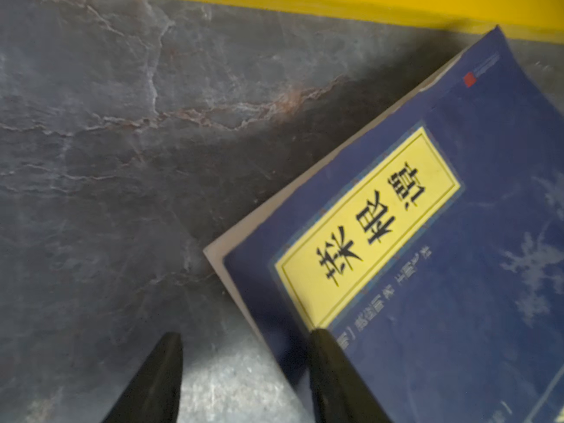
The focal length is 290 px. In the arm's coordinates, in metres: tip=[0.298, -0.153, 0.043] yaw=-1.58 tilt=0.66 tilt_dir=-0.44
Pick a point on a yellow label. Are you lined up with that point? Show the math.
Yellow label: pixel (341, 253)
Spot straight below the gripper: (215, 321)
Offset right in the image ≈ 0.039 m
Offset up in the image ≈ 0.028 m
Image right, in the arm's axes = (cos(yaw), sin(yaw)) = (cos(-1.58), sin(-1.58)) = (-0.009, -1.000)
Image up, in the arm's axes = (-sin(yaw), cos(yaw)) = (1.000, -0.009)
Move = offset right × image right + offset up × image up = 0.039 × (-0.009, -1.000) + 0.028 × (1.000, -0.009) = (0.028, -0.039) m
Goal = tip + move = (0.298, -0.153) + (0.028, -0.039) = (0.326, -0.192) m
Length of the move = √(0.028² + (-0.039)²) = 0.048 m
Lined up (within 0.02 m)? 0.048 ≥ 0.02, so no
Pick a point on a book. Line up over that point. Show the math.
Book: pixel (431, 247)
Spot straight below the gripper: (215, 321)
Offset right in the image ≈ 0.082 m
Offset up in the image ≈ 0.029 m
Image right, in the arm's axes = (cos(yaw), sin(yaw)) = (cos(-1.58), sin(-1.58)) = (-0.009, -1.000)
Image up, in the arm's axes = (-sin(yaw), cos(yaw)) = (1.000, -0.009)
Move = offset right × image right + offset up × image up = 0.082 × (-0.009, -1.000) + 0.029 × (1.000, -0.009) = (0.028, -0.082) m
Goal = tip + move = (0.298, -0.153) + (0.028, -0.082) = (0.326, -0.235) m
Length of the move = √(0.028² + (-0.082)²) = 0.087 m
Already lined up (within 0.02 m)? 0.087 ≥ 0.02, so no
